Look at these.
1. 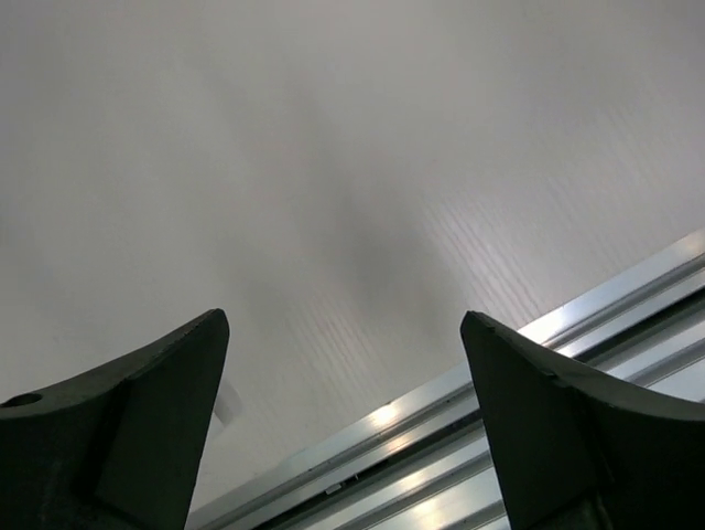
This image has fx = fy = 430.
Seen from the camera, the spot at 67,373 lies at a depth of 30 centimetres.
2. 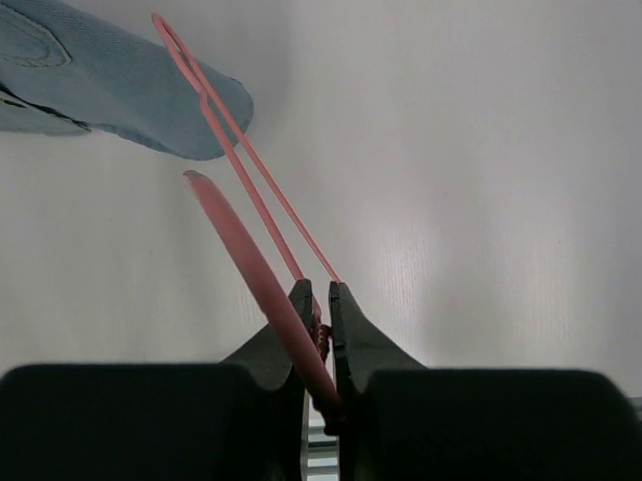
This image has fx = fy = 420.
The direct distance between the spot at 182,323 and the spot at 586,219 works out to 44 centimetres.
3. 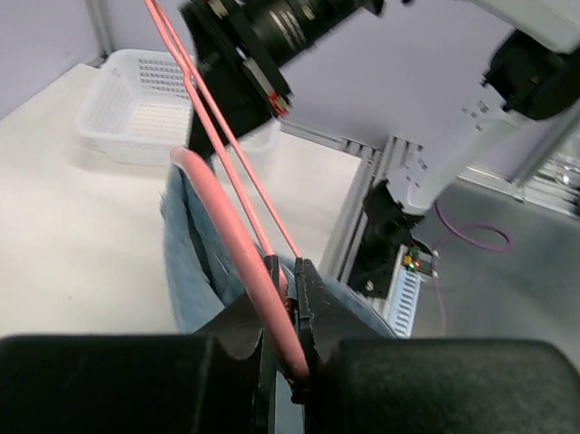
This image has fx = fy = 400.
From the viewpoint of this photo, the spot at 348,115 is 88 centimetres away.
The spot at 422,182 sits 54 centimetres from the camera.
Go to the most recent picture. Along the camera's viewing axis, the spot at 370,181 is 82 centimetres out.
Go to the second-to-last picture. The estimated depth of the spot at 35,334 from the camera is 48 centimetres.
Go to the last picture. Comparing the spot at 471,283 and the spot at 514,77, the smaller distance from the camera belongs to the spot at 514,77.
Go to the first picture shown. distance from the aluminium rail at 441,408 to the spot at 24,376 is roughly 30 centimetres
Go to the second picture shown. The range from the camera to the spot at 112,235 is 47 centimetres.
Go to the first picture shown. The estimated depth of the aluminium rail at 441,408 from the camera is 26 centimetres.
